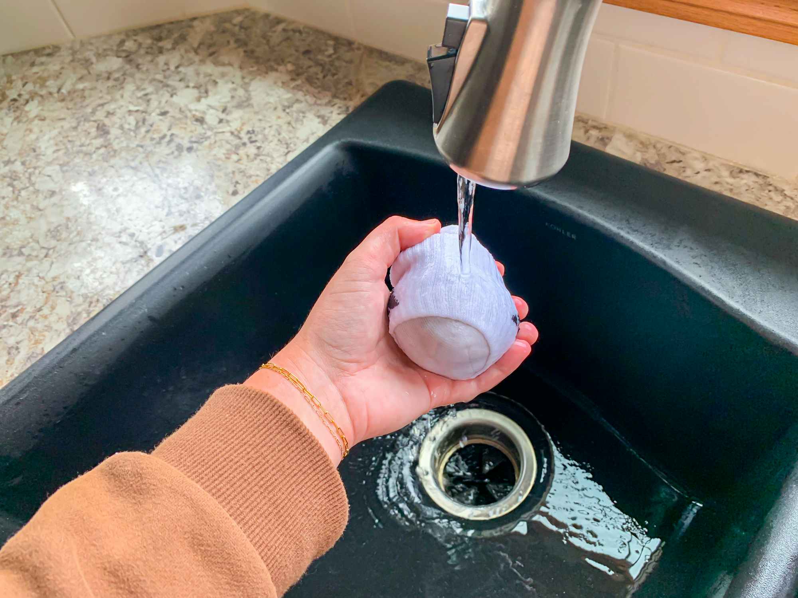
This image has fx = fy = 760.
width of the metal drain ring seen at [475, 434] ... 105 millimeters
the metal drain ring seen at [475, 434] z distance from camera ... 688 millimeters
